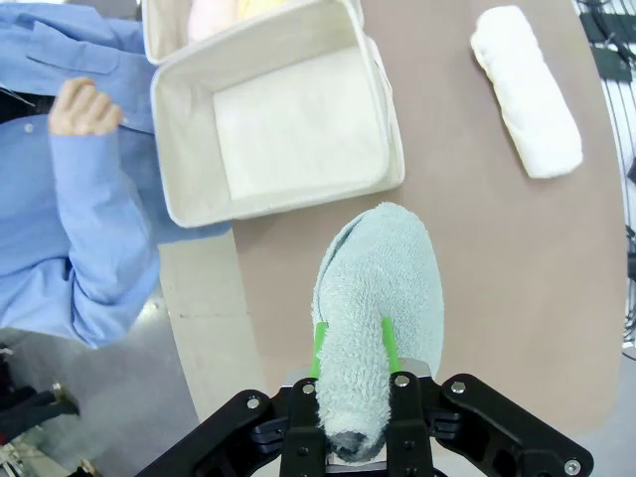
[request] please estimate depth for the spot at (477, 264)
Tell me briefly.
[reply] Roughly 455 millimetres from the viewpoint.
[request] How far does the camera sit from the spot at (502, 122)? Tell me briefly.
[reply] Depth: 416 millimetres.
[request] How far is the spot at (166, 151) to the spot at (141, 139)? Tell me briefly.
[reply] About 131 millimetres.
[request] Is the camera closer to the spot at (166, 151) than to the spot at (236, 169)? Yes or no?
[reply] Yes
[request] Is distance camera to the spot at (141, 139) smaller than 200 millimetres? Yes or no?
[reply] No
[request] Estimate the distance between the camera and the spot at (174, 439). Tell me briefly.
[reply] The depth is 1963 millimetres.
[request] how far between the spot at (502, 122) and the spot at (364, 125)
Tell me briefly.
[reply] approx 189 millimetres
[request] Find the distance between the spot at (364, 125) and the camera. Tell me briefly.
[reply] The spot at (364, 125) sits about 468 millimetres away.
